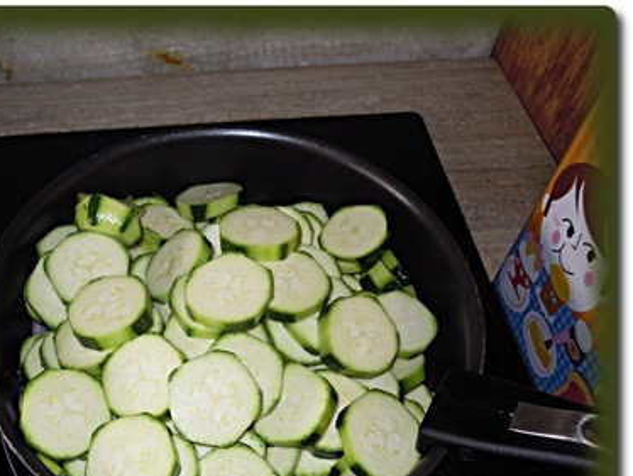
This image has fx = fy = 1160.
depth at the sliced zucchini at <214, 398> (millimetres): 605
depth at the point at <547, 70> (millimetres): 798
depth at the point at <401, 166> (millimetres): 775
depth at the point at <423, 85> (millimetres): 852
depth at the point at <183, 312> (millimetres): 644
